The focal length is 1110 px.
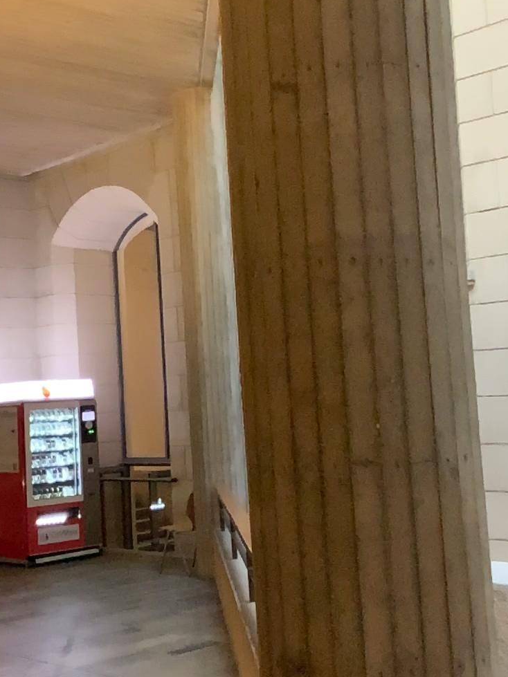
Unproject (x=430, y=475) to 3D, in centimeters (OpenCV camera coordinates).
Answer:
(37, 29, 236)

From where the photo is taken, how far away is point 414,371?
2366 millimetres

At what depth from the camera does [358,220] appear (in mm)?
2347

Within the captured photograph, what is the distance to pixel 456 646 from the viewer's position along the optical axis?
2.36 meters

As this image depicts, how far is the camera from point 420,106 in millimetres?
2418

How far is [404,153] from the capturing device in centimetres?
239

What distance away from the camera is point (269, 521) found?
2.44 m

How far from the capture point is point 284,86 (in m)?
2.43

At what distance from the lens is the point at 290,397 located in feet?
7.91

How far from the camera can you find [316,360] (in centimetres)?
236
